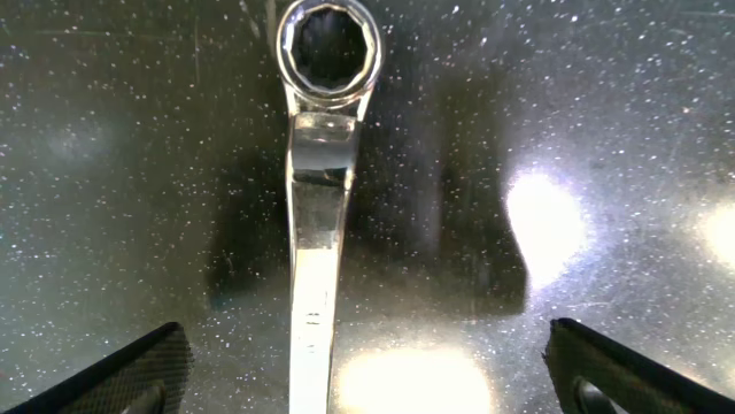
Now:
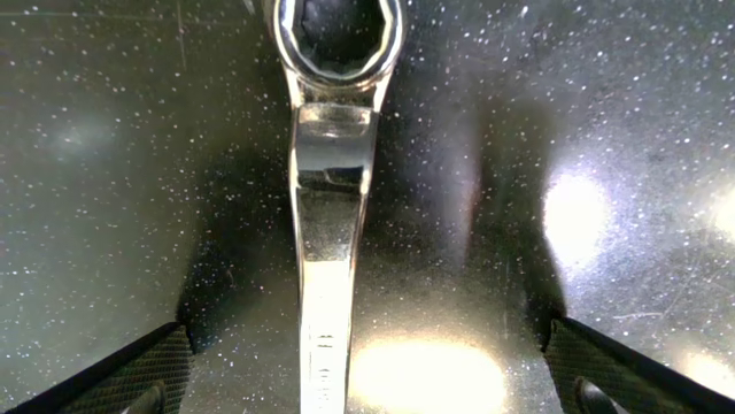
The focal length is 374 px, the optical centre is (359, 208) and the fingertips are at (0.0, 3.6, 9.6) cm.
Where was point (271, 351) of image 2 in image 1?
[264, 333]
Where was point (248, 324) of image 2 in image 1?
[244, 308]
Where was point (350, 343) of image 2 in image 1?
[335, 324]
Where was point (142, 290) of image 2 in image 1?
[151, 274]
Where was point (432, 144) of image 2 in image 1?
[407, 150]
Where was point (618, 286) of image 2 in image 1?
[570, 278]
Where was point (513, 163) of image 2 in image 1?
[478, 168]
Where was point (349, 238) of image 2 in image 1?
[336, 226]
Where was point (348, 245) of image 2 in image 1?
[335, 232]
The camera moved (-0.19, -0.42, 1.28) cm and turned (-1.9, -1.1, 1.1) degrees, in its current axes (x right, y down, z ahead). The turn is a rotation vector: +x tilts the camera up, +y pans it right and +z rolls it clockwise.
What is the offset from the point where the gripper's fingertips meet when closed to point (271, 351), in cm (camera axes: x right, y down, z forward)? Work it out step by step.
Same point in image 1: (264, 333)
Lens distortion: small
Without the rotation = (264, 333) rotated by (1.9, 1.1, -1.1) degrees = (275, 321)
Parallax in y = 321 − 351 = -30 px
Pixels from centre = 321 − 208 = 113 px
Depth = (focal length × move down − pixels from centre × move ahead) ÷ parallax = (374 × (-0.42) − 113 × 1.28) ÷ (-30) = (-157.08 − 144.64) ÷ (-30) = -301.72 ÷ (-30) = 10.1 cm
Right of the camera = (x − centre x) × depth ÷ focal length = (271 − 359) × 10.1 ÷ 374 = -2.4 cm
Down from the camera = (y − centre y) × depth ÷ focal length = (351 − 208) × 10.1 ÷ 374 = 3.9 cm
From the fingertips = (right, down, depth) − fingertips = (-2.4, 3.9, 10.1) − (0.0, 3.6, 9.6) = (-2.4, 0.3, 0.5) cm
Between the fingers? maybe
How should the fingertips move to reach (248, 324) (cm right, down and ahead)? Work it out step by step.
Same point in image 1: (244, 308)
Lens distortion: small
Without the rotation = (244, 308) rotated by (1.9, 1.1, -1.1) degrees = (255, 296)
Parallax in y = 296 − 324 = -28 px
Pixels from centre = 296 − 208 = 88 px
Depth = (focal length × move down − pixels from centre × move ahead) ÷ parallax = (374 × (-0.42) − 88 × 1.28) ÷ (-28) = (-157.08 − 112.64) ÷ (-28) = -269.72 ÷ (-28) = 9.6 cm
Right of the camera = (x − centre x) × depth ÷ focal length = (248 − 359) × 9.6 ÷ 374 = -2.8 cm
Down from the camera = (y − centre y) × depth ÷ focal length = (324 − 208) × 9.6 ÷ 374 = 3.0 cm
From the fingertips = (right, down, depth) − fingertips = (-2.8, 3.0, 9.6) − (0.0, 3.6, 9.6) = (-2.8, -0.6, 0.0) cm
Between the fingers? maybe
